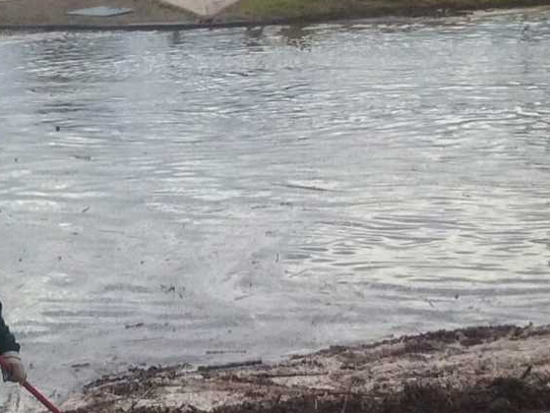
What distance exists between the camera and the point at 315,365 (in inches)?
330

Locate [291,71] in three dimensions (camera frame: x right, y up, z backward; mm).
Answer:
(220, 1776, -21105)

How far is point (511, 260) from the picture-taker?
1067 cm

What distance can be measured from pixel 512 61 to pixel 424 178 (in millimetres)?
8131

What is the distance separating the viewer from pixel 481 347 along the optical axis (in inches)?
334

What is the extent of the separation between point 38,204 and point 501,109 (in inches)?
243

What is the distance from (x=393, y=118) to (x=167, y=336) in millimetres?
7983

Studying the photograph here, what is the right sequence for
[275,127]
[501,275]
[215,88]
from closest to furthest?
[501,275], [275,127], [215,88]

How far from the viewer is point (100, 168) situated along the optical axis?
567 inches

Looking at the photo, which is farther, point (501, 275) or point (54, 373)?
point (501, 275)

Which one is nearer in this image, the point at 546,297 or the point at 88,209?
the point at 546,297

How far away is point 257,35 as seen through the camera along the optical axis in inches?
1010

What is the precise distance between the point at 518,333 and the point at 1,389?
111 inches

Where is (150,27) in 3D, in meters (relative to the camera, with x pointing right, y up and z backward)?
(-2.11, 3.03, -27.19)

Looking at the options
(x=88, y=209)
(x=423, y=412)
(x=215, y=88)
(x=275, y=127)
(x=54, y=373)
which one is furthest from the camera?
(x=215, y=88)

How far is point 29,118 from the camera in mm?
17616

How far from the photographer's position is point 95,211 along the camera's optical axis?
41.2 feet

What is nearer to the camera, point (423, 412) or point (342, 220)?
point (423, 412)

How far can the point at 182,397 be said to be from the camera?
25.1 ft

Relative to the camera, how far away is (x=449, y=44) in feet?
77.5

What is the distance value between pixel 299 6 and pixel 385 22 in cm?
175

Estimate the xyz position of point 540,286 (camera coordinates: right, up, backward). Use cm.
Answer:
(167, -50, -1004)

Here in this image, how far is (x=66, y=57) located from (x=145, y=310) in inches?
556
